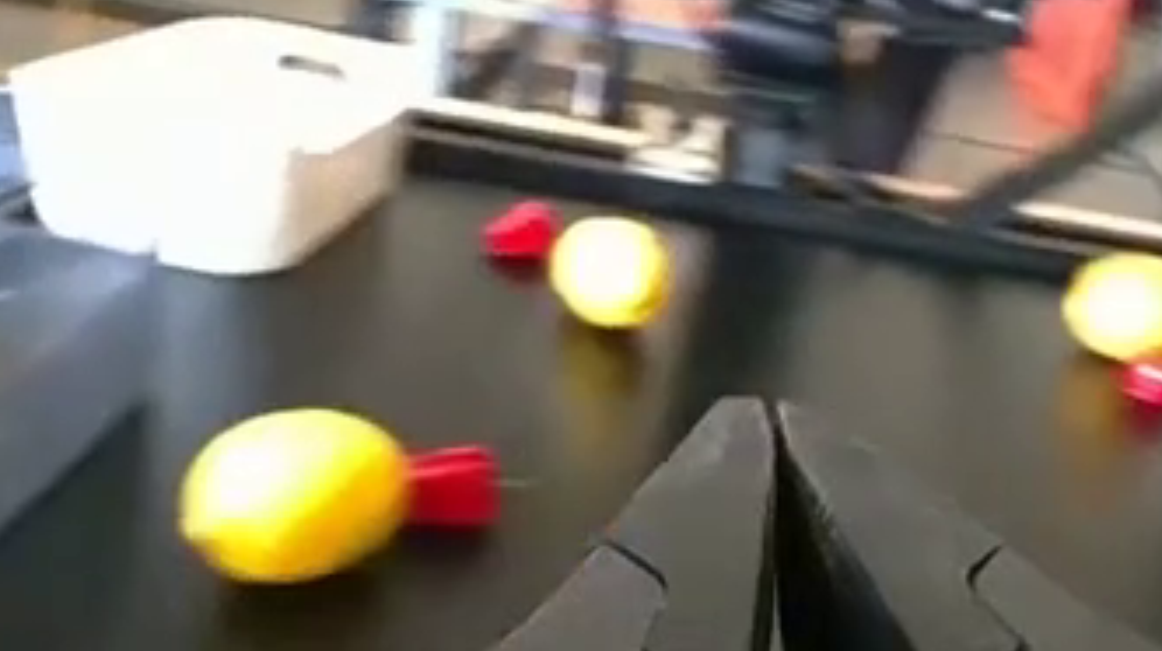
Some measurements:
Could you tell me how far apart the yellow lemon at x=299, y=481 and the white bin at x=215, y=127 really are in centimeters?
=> 24.8
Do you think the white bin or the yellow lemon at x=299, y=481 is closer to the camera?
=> yellow lemon
